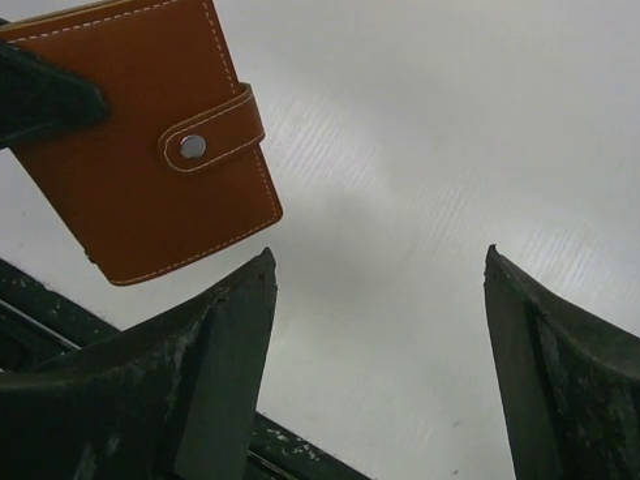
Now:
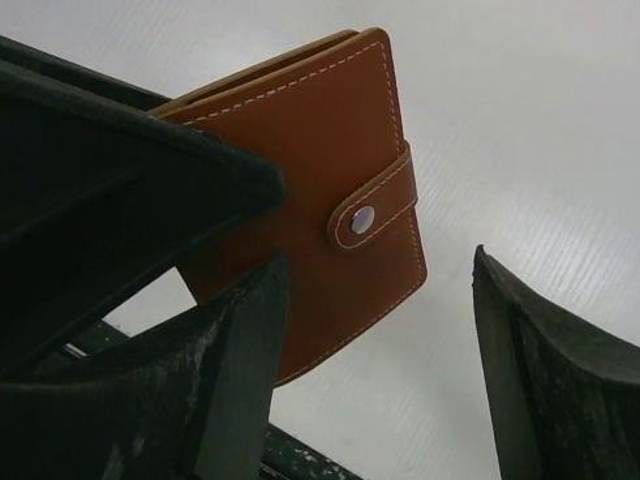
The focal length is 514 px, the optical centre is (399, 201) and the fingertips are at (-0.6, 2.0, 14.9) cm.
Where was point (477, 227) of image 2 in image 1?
[428, 211]
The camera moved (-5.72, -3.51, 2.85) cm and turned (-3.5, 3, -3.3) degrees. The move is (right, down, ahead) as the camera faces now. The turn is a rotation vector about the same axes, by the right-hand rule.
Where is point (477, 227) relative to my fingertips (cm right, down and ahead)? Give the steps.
Same point in image 1: (428, 211)
Lens distortion: small
Without the rotation = (428, 211) rotated by (3.5, -3, 3.3) degrees = (401, 180)
Disparity in x = 401 - 477 = -76 px
Pixels from centre = 401 - 399 = 2 px
Depth = (focal length · move right - pixels from centre · move ahead) / disparity = (514 · (-5.72) - 2 · 2.85) / (-76) = (-2940.08 - 5.7) / (-76) = -2945.78 / (-76) = 38.8 cm
Right of the camera = (x - centre x) · depth / focal length = (477 - 399) · 38.8 / 514 = 5.9 cm
Down from the camera = (y - centre y) · depth / focal length = (227 - 201) · 38.8 / 514 = 2.0 cm
Offset = (right, down, depth) - fingertips = (5.9, 2.0, 38.8) - (-0.6, 2.0, 14.9) = (6.5, 0.0, 23.9) cm
Between the fingers? no
